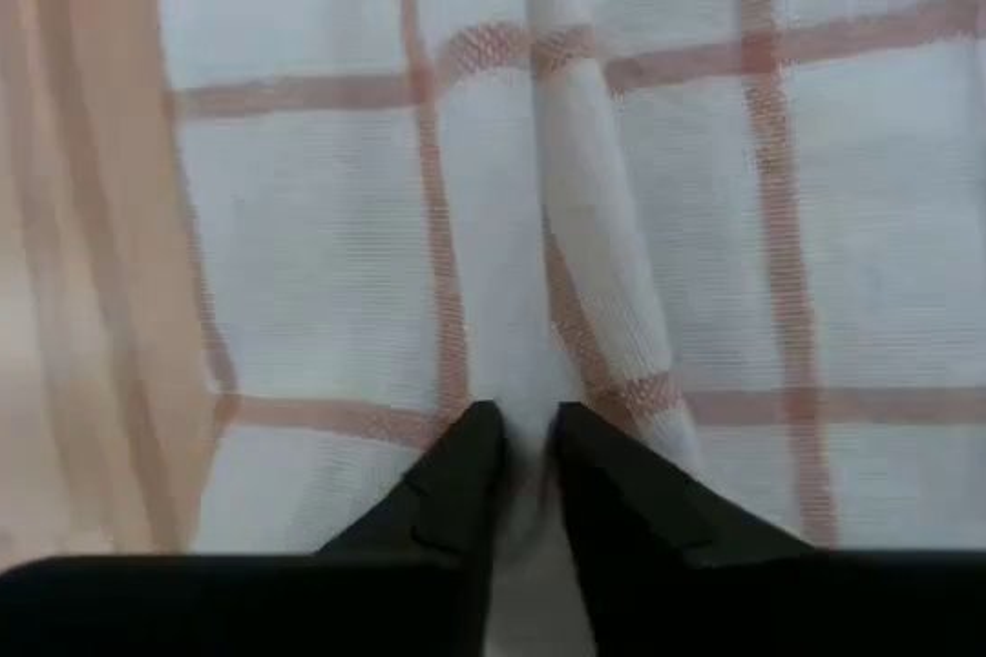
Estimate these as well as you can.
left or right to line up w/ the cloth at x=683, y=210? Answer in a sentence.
For alignment with the cloth at x=683, y=210, the direction of travel is right.
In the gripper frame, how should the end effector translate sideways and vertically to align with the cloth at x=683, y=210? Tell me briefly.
It's 1.2 in right and 1.4 in up.
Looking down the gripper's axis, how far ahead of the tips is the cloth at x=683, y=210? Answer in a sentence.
The along-axis distance from the fingertips to the cloth at x=683, y=210 works out to 0.9 in.
